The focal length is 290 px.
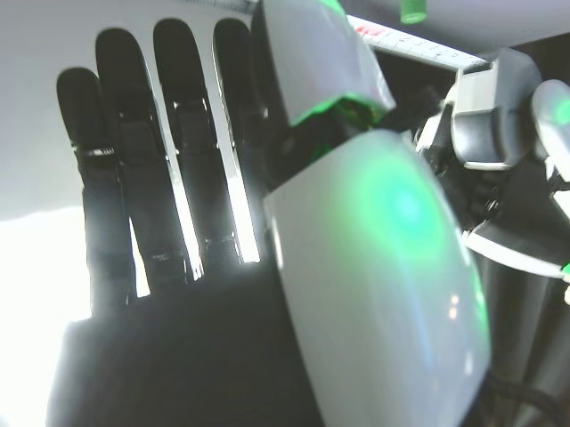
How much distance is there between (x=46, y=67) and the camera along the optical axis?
23.9 centimetres

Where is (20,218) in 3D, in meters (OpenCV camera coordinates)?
(-0.246, -0.010, 0.249)

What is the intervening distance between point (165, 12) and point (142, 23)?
0.03 meters

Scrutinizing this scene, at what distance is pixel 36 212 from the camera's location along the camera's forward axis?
25.7cm

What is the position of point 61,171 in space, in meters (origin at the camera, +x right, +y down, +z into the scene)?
(-0.217, -0.056, 0.264)

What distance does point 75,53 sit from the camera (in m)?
0.25

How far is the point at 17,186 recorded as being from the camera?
24.3cm

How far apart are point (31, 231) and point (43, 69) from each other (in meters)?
0.15

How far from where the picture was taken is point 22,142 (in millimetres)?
239

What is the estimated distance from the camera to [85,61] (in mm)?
257

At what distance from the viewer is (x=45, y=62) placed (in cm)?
23.8

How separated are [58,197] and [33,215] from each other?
27 millimetres

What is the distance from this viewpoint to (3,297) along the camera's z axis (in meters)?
0.25

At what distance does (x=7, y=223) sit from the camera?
0.796 feet

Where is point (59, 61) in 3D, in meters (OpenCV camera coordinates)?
(-0.208, -0.153, 0.244)
